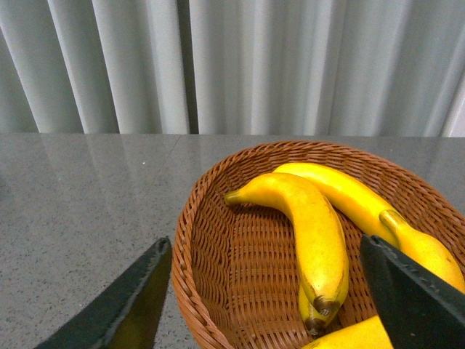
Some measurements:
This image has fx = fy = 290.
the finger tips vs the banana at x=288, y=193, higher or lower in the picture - lower
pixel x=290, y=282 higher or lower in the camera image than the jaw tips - lower
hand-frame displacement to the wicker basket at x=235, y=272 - 6 millimeters left, then 144 millimeters down, then 116 millimeters forward
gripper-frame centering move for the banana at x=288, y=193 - 44 millimeters right, then 82 millimeters down
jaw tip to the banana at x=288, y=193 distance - 184 millimeters
